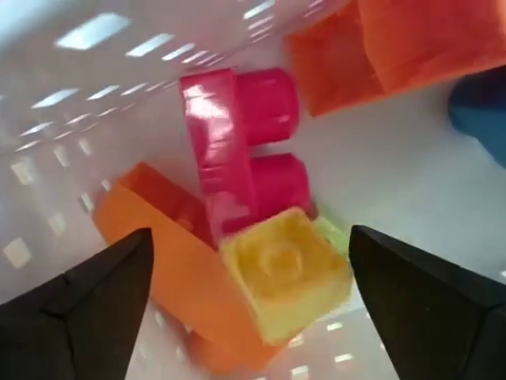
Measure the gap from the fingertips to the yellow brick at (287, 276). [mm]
12mm
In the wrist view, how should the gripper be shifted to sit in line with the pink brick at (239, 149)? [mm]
6mm to the left and 28mm up
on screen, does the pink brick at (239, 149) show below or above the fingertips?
above
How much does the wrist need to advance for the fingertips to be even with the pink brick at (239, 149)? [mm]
15mm
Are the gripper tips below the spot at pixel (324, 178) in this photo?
yes
